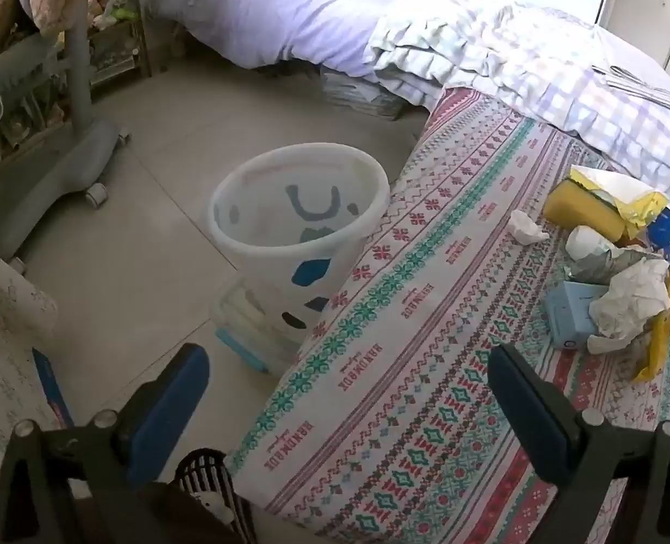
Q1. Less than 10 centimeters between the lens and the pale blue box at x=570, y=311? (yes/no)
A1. No.

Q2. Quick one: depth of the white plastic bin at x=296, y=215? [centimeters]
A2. 45 centimeters, roughly.

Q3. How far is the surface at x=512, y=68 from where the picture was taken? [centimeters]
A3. It's about 41 centimeters away.

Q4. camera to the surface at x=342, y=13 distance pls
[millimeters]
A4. Approximately 625 millimeters.

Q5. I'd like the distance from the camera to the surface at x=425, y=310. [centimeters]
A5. 24 centimeters, roughly.

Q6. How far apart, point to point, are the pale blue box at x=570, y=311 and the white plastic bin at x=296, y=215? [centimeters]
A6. roughly 35 centimeters

